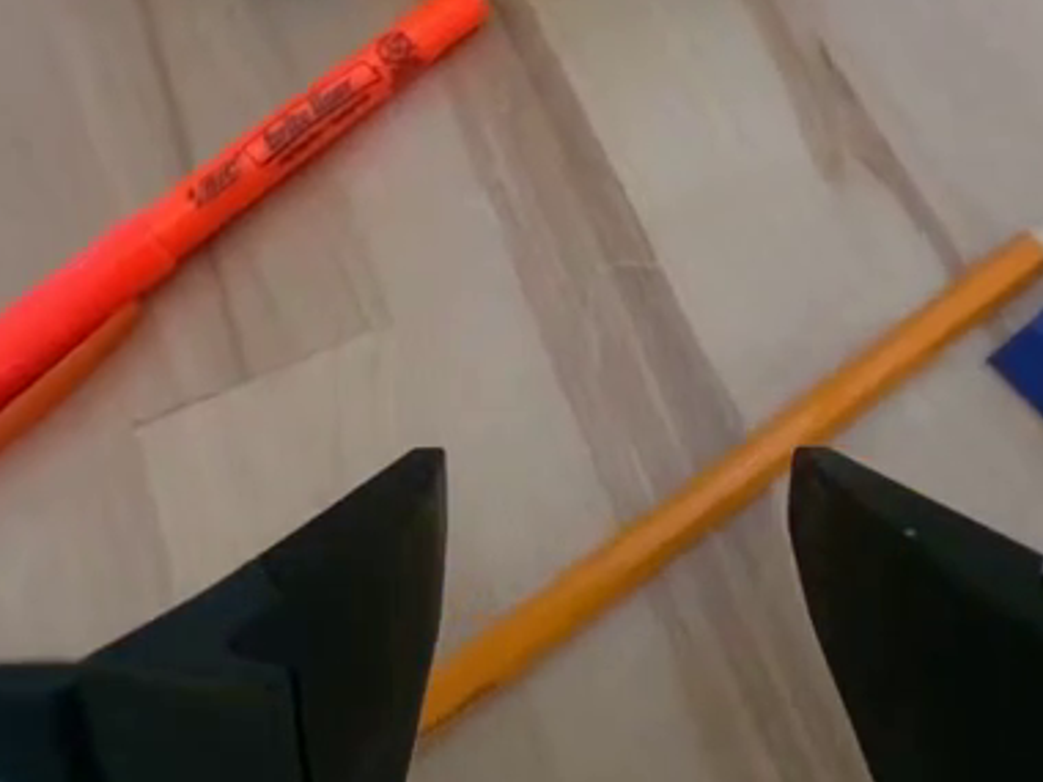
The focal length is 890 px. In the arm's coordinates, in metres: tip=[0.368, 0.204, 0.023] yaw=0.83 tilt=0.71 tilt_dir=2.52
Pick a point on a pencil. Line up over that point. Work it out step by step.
Pencil: pixel (747, 476)
Spot straight below the gripper: (615, 513)
Error right in the picture ≈ 0.021 m
Error up in the picture ≈ 0.005 m
Picture right, in the arm's axes = (cos(yaw), sin(yaw)) = (cos(0.83), sin(0.83)) = (0.675, 0.738)
Picture up, in the arm's axes = (-sin(yaw), cos(yaw)) = (-0.738, 0.675)
Move = error right · picture right + error up · picture up = 0.021 · (0.675, 0.738) + 0.005 · (-0.738, 0.675) = (0.010, 0.019) m
New position = tip + move = (0.368, 0.204) + (0.010, 0.019) = (0.378, 0.223) m
Length of the move = √(0.010² + 0.019²) = 0.021 m
Already lined up (within 0.02 m)? 0.021 ≥ 0.02, so no
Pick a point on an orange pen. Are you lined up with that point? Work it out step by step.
Orange pen: pixel (174, 229)
Spot straight below the gripper: (615, 513)
Error right in the picture ≈ -0.074 m
Error up in the picture ≈ 0.048 m
Picture right, in the arm's axes = (cos(yaw), sin(yaw)) = (cos(0.83), sin(0.83)) = (0.675, 0.738)
Picture up, in the arm's axes = (-sin(yaw), cos(yaw)) = (-0.738, 0.675)
Move = error right · picture right + error up · picture up = -0.074 · (0.675, 0.738) + 0.048 · (-0.738, 0.675) = (-0.085, -0.022) m
New position = tip + move = (0.368, 0.204) + (-0.085, -0.022) = (0.283, 0.182) m
Length of the move = √((-0.085)² + (-0.022)²) = 0.088 m
Lined up (within 0.02 m)? 0.088 ≥ 0.02, so no
